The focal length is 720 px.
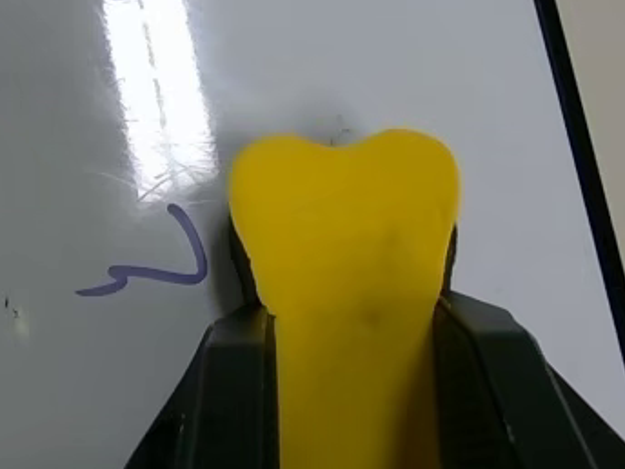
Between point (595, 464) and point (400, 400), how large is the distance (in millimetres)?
30

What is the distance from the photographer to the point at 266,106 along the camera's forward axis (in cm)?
11.9

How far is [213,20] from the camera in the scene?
11.9cm

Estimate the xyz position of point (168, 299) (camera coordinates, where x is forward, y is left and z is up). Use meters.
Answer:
(0.111, 0.023, -0.010)

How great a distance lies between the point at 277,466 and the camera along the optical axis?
0.07 metres

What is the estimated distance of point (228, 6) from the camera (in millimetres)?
119

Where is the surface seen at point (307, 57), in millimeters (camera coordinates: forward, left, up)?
(121, 1, 30)

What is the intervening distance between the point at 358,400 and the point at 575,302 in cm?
5.0

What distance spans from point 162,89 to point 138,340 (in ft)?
0.13

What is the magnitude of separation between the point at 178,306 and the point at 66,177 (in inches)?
1.05

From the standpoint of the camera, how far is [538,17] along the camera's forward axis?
0.13 metres

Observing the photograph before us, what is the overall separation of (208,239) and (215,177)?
0.01 metres

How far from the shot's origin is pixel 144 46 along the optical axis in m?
0.12

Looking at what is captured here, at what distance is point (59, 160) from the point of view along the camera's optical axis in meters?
0.11

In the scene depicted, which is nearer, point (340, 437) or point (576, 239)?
point (340, 437)

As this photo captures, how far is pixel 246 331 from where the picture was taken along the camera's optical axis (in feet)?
0.28

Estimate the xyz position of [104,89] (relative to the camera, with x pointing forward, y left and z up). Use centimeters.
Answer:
(11.3, 3.3, 2.3)

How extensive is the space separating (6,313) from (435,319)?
0.06 metres

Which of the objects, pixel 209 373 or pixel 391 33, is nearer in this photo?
pixel 209 373

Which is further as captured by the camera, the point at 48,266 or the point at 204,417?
the point at 48,266

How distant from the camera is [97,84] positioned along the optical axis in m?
0.11
